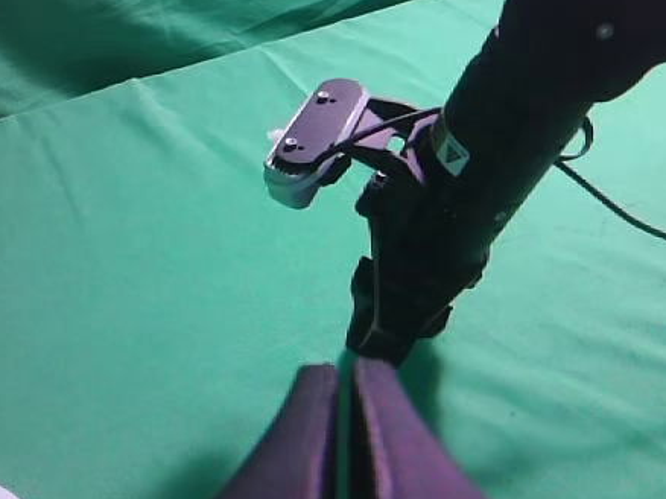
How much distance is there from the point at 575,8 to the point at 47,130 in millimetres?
525

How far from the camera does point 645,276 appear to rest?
0.501 m

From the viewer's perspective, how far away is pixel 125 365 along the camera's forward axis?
46.7 centimetres

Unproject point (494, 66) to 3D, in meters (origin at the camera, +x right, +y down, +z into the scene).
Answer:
(0.062, -0.070, 0.283)

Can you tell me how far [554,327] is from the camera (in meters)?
0.472

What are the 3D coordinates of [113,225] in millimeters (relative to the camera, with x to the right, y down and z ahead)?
(-165, -18, 562)

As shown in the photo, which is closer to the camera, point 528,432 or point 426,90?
point 528,432

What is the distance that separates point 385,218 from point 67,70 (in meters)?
0.477

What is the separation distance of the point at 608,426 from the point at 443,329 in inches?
4.12

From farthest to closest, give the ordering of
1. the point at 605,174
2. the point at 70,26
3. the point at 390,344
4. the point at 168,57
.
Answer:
the point at 168,57 → the point at 70,26 → the point at 605,174 → the point at 390,344

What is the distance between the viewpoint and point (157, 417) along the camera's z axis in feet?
1.439

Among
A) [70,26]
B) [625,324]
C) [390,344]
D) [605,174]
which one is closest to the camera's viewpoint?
[390,344]

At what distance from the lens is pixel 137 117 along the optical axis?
0.666m

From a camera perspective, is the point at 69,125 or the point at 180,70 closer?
the point at 69,125

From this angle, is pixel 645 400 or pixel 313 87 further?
pixel 313 87

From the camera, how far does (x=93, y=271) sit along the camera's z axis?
52.8cm

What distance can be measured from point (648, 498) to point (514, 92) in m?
0.235

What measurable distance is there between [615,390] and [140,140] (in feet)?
1.391

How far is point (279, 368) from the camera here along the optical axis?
0.460m

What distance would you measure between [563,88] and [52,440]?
335 millimetres

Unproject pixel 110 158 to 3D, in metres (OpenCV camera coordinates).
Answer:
(-0.186, -0.076, 0.623)

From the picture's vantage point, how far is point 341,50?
2.433 feet

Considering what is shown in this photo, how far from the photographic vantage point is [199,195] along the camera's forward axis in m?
0.584
